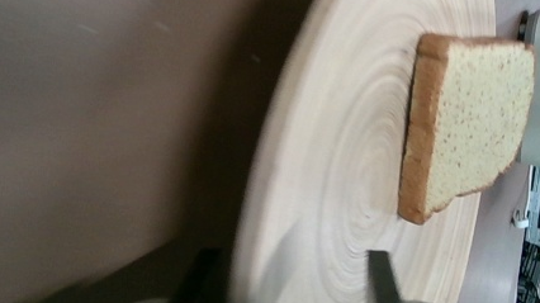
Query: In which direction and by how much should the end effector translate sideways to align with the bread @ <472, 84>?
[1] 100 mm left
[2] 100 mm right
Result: 2
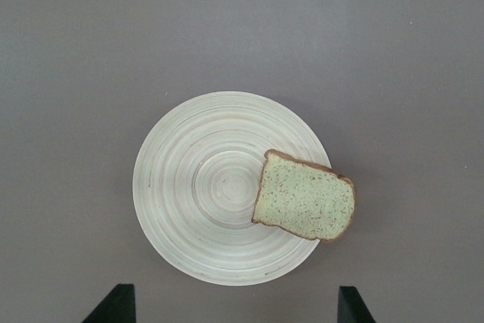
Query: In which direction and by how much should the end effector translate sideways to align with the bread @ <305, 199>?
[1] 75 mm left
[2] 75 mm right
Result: 2
